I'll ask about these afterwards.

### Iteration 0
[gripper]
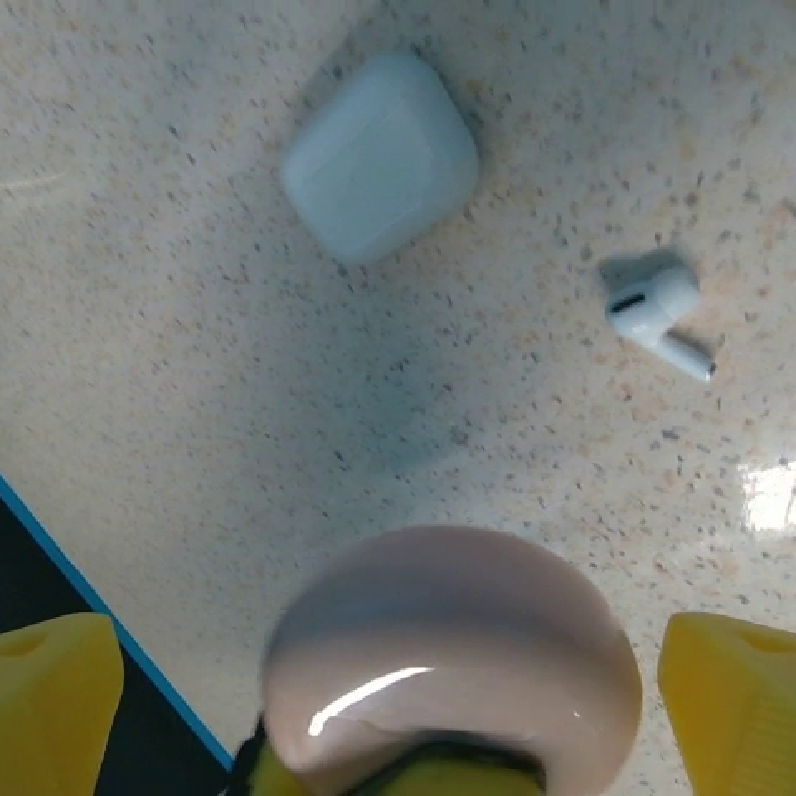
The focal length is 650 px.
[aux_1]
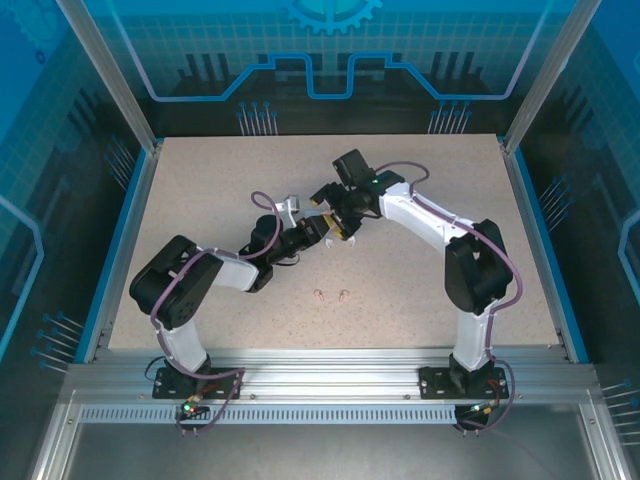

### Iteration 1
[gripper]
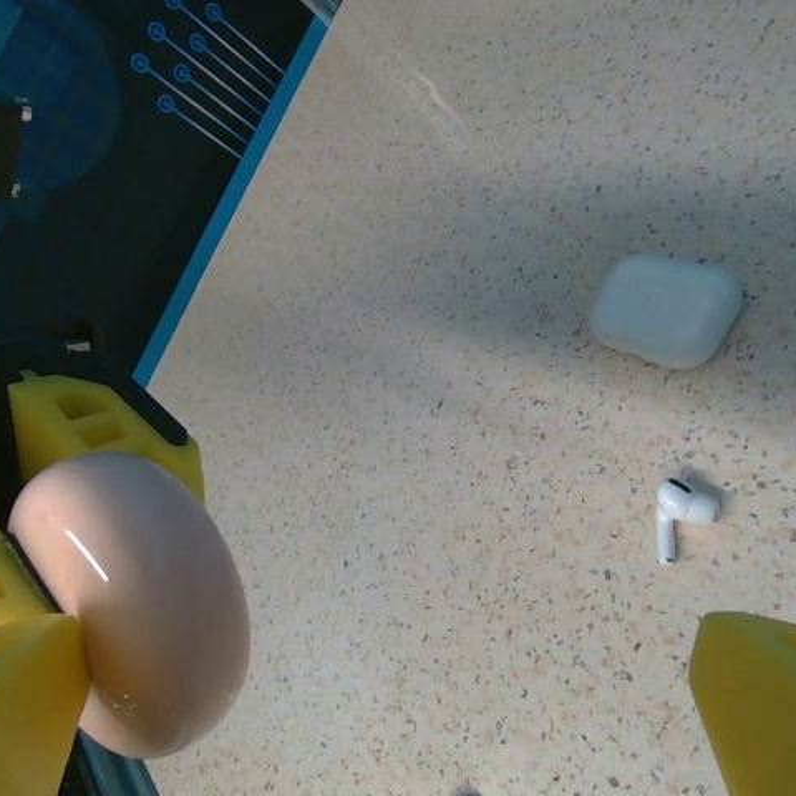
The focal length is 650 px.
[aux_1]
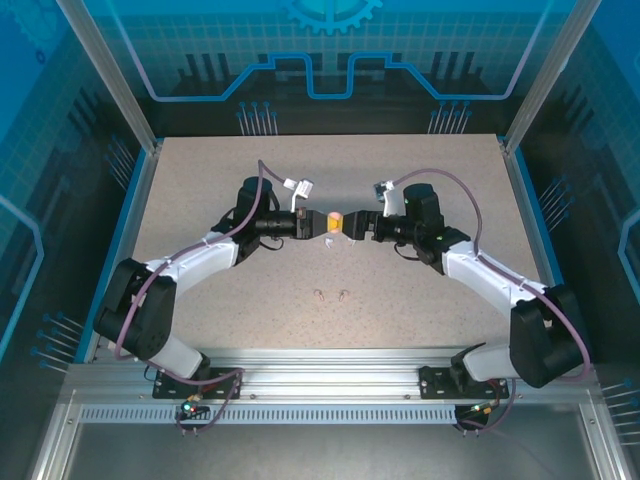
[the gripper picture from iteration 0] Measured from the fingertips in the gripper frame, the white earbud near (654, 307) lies 7 cm right, 2 cm up and 9 cm forward.
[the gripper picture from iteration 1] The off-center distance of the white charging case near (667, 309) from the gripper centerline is 12 cm right.
